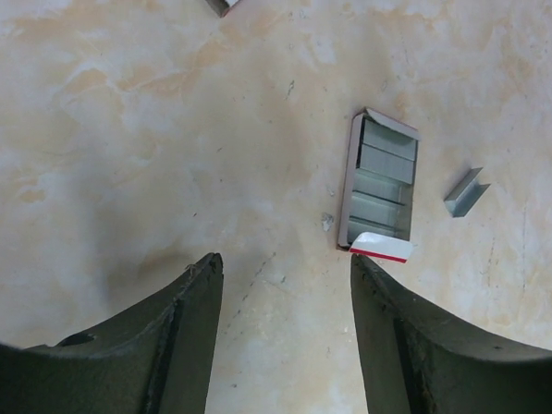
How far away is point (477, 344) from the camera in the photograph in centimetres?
6.8

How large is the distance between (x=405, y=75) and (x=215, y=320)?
174mm

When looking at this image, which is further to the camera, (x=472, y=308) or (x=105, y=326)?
(x=472, y=308)

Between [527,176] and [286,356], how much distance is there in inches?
8.78

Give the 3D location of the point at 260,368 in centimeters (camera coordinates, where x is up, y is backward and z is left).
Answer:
(-6.8, -16.8, 0.7)

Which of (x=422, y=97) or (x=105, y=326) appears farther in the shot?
(x=422, y=97)

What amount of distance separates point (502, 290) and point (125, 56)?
254 millimetres

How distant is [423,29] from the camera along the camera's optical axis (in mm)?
238

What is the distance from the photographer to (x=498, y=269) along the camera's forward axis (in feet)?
0.836

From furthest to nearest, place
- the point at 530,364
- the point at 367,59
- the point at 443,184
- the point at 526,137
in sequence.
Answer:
the point at 526,137, the point at 443,184, the point at 367,59, the point at 530,364

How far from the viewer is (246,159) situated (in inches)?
6.82

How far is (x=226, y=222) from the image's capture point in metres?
0.167

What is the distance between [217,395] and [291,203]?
86 millimetres

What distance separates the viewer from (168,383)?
0.081m

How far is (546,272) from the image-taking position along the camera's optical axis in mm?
283

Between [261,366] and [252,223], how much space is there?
0.061 m

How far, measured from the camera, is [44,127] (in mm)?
138

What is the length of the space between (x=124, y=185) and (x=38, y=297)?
1.84 inches

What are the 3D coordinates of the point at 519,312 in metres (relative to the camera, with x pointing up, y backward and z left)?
(-0.071, -0.262, -0.164)

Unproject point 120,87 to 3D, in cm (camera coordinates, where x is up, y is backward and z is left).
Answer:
(4.5, -15.1, 5.8)

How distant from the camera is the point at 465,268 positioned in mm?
238

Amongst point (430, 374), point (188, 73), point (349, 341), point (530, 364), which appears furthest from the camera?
point (349, 341)

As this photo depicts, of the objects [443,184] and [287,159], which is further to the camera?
[443,184]
